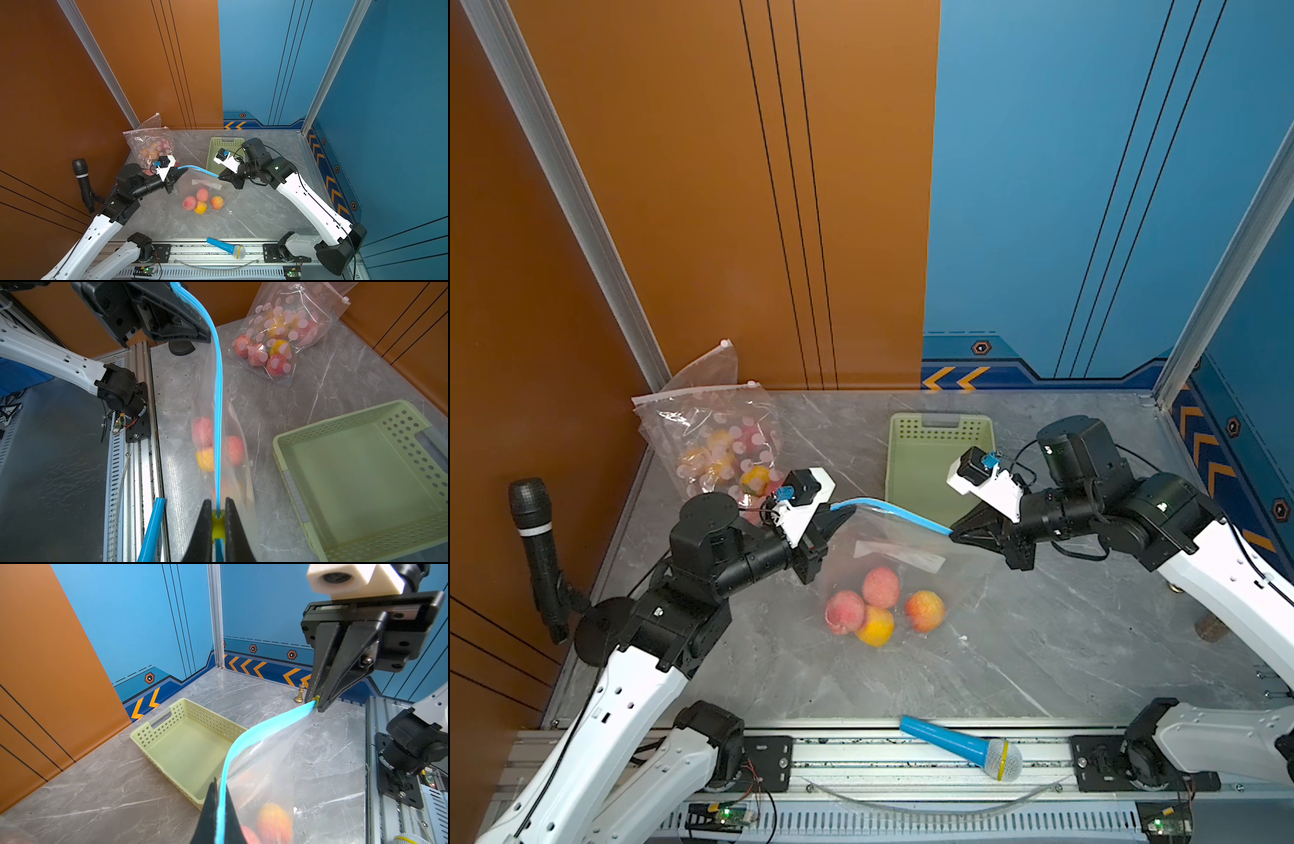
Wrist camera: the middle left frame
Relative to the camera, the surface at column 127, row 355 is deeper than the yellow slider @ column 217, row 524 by 0.54 m.
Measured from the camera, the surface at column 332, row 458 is 0.37 m away.
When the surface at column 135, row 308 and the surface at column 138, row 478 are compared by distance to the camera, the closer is the surface at column 135, row 308.
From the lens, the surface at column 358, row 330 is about 0.55 m away.
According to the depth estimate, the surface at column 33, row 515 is 0.39 m from the camera.
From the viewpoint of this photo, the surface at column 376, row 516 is 0.31 m away.
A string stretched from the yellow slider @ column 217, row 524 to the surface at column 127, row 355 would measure 0.71 m.
